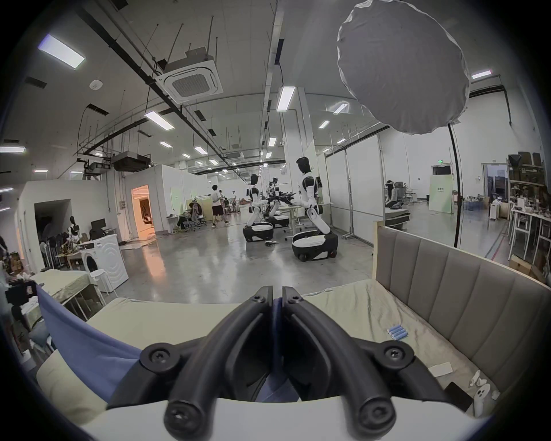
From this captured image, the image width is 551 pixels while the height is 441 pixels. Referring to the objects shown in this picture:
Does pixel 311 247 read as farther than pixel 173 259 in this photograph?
No

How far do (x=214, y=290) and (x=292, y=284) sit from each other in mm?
972

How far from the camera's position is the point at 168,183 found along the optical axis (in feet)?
20.612

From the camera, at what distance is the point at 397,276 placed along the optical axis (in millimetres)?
662

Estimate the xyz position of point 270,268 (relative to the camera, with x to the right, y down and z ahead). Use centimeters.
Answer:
(-7.0, 70.6, 236.9)

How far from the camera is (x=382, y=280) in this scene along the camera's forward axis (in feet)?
2.640

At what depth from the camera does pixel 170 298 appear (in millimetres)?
1622

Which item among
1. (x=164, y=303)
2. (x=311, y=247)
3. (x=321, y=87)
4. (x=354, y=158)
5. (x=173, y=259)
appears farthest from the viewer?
(x=321, y=87)

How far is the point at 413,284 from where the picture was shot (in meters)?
0.539

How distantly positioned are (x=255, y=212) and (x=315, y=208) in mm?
1767

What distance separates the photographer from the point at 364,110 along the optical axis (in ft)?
20.310

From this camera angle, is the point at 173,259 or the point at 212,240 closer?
the point at 173,259

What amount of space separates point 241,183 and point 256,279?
254.74 inches

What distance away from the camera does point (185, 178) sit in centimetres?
724.9

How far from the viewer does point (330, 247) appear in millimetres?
2329

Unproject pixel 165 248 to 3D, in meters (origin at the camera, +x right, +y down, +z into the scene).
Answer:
(-3.201, 0.796, 4.042)

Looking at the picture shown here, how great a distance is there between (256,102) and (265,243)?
599.2 cm

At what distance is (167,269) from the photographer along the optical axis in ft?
8.369

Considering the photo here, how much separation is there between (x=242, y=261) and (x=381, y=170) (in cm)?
267.7

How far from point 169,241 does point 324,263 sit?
16.463 ft

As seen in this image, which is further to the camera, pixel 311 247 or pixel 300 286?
pixel 311 247

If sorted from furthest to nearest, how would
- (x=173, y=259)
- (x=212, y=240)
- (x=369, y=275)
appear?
1. (x=212, y=240)
2. (x=173, y=259)
3. (x=369, y=275)

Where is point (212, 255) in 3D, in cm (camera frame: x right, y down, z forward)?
(-131.6, 72.3, 319.5)
